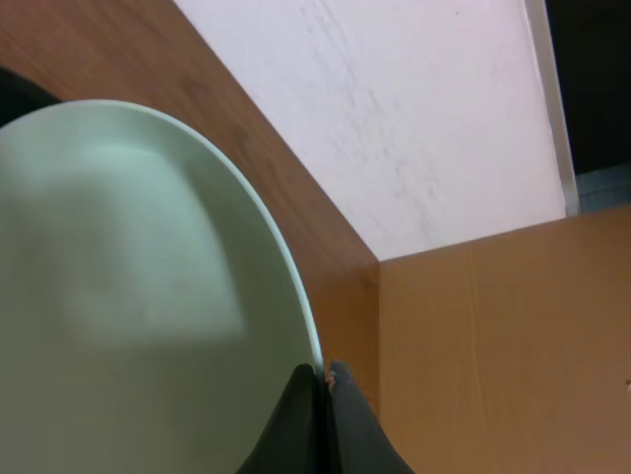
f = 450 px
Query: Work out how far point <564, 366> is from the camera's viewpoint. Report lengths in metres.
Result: Around 0.670 m.
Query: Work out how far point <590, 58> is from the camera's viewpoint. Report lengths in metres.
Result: Around 0.574 m.
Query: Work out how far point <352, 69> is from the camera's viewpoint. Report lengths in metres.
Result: Around 0.598 m.
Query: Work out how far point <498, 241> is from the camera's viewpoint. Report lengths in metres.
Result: Around 0.837 m.
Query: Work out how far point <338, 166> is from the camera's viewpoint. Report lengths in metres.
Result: Around 0.746 m.
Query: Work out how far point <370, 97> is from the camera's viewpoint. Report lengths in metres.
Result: Around 0.634 m.
